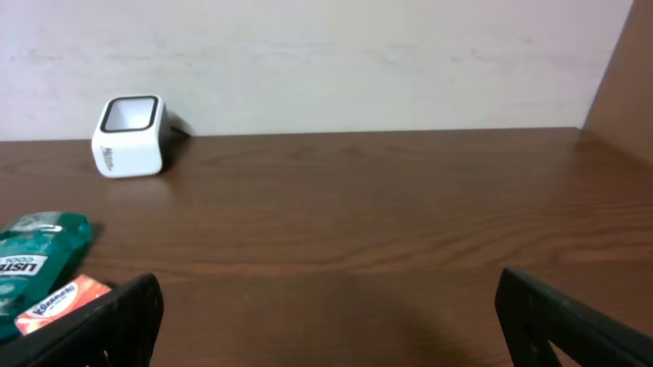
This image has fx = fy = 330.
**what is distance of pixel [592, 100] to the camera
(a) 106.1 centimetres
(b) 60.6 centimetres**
b

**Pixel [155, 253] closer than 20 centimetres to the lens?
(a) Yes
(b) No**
b

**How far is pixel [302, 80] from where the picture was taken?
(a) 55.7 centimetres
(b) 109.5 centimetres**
a

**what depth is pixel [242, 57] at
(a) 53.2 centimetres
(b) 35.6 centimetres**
a

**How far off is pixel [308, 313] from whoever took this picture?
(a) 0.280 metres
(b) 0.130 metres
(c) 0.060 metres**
a

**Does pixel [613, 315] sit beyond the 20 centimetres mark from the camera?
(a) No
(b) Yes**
b

